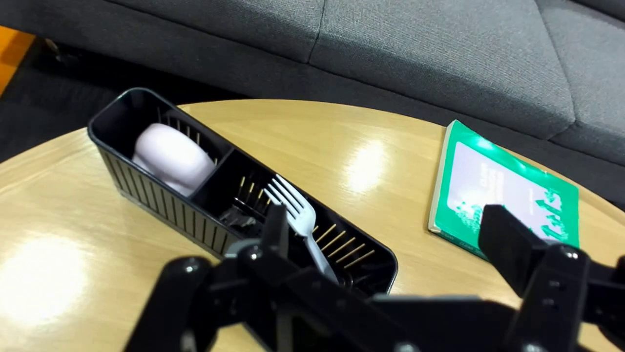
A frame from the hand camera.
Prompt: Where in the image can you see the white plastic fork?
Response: (304,220)

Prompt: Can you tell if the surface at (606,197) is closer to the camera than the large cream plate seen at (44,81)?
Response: can't see any large cream plate

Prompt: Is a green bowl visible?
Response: no

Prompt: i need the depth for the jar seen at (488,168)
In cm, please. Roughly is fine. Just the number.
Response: jar not visible

